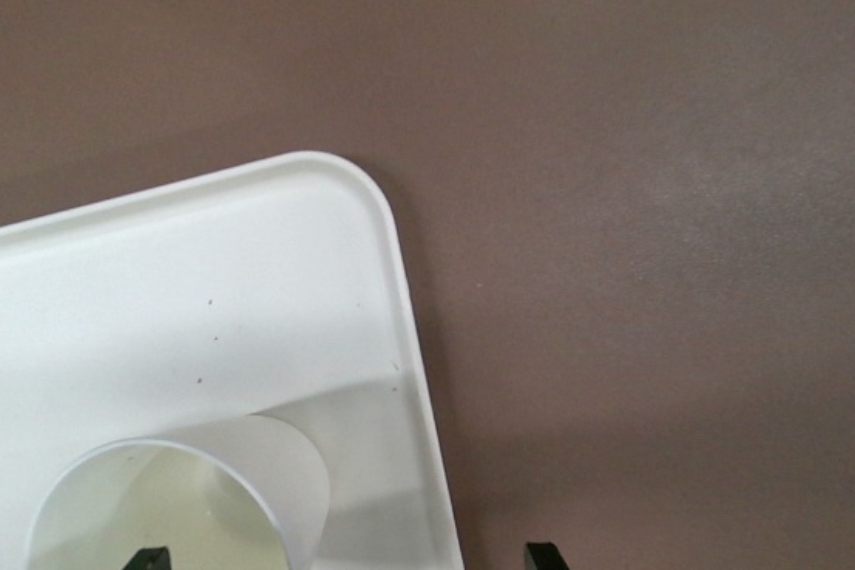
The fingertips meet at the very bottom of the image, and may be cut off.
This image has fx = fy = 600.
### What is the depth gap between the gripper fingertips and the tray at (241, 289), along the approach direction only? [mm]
about 77 mm

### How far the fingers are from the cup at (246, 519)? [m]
about 0.08 m

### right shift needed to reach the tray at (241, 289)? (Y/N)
N

